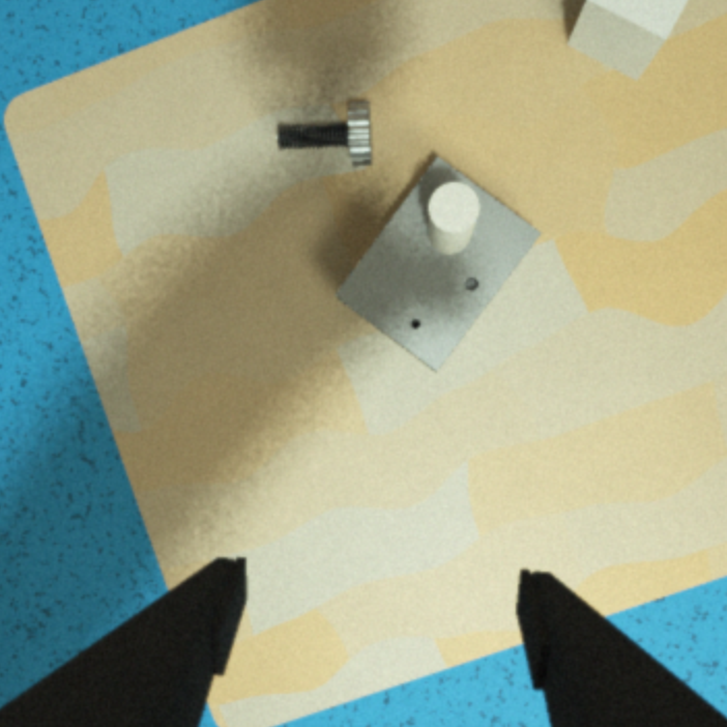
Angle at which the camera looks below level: 86°
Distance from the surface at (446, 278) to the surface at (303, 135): 94 millimeters
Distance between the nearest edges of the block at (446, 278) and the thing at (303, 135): 24 millimeters
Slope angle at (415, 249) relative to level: 0°
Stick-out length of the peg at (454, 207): 51 millimeters
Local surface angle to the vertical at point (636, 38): 1°
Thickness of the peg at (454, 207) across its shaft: 20 millimeters
